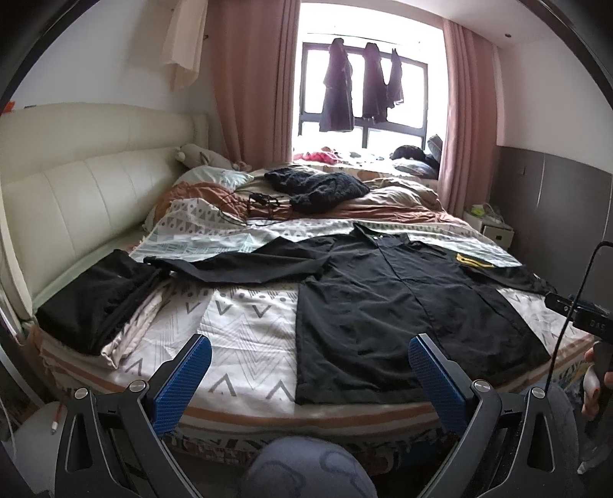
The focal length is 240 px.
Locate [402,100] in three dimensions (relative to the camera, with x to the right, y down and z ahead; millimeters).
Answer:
(931, -1626, 1736)

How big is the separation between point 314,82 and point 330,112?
825 millimetres

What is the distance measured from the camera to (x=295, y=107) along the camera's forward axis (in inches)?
58.05

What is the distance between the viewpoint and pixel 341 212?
1080 millimetres

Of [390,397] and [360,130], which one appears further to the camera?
[360,130]

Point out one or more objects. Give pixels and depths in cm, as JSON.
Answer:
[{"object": "bed", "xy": [245, 367], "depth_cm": 31.3}]

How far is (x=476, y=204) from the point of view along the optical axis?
64.43 inches

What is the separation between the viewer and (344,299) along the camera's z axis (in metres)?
0.481

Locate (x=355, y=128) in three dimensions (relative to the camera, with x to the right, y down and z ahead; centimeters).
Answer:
(54.7, -158.4, 232.9)

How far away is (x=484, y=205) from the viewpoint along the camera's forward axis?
4.854ft

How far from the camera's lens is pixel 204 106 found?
1411 mm

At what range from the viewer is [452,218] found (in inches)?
44.29

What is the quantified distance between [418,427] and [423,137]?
299.5 centimetres

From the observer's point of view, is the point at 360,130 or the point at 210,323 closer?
the point at 210,323

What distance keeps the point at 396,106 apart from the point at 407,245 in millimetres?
1894

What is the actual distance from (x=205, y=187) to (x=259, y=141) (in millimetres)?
812

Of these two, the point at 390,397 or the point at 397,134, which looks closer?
the point at 390,397

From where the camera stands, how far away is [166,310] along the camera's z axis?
41.6 centimetres
